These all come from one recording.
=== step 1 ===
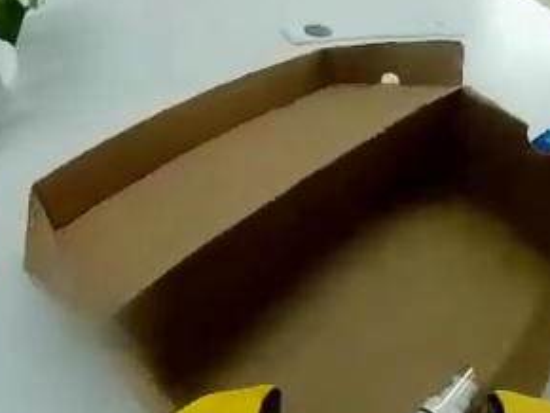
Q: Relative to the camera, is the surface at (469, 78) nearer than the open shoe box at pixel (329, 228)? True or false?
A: False.
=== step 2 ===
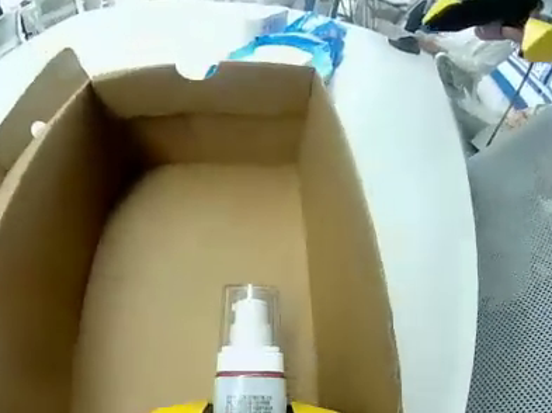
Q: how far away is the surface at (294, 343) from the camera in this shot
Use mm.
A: 160
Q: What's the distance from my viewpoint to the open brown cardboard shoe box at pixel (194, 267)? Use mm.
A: 181
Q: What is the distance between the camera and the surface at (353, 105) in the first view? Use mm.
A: 298
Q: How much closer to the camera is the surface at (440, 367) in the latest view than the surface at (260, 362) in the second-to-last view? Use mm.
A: 71
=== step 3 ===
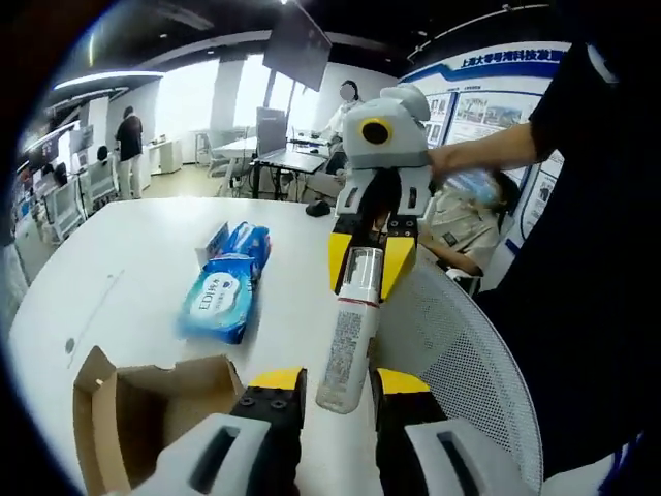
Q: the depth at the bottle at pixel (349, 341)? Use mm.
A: 137
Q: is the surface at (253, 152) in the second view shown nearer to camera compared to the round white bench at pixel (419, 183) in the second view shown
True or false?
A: True.
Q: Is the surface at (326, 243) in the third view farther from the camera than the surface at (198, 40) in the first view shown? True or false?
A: True.
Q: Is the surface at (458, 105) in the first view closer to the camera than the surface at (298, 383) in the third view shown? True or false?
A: False.
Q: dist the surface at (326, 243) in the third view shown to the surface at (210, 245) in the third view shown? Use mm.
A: 293
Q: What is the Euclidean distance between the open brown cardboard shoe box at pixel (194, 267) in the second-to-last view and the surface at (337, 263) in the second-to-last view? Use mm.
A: 94
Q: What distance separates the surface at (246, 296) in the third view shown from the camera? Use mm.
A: 320
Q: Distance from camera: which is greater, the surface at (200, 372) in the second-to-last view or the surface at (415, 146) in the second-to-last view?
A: surface at (415, 146) in the second-to-last view
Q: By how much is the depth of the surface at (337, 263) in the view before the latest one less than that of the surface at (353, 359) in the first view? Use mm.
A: 93
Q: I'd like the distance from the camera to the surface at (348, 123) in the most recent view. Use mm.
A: 155
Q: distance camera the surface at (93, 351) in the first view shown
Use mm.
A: 234
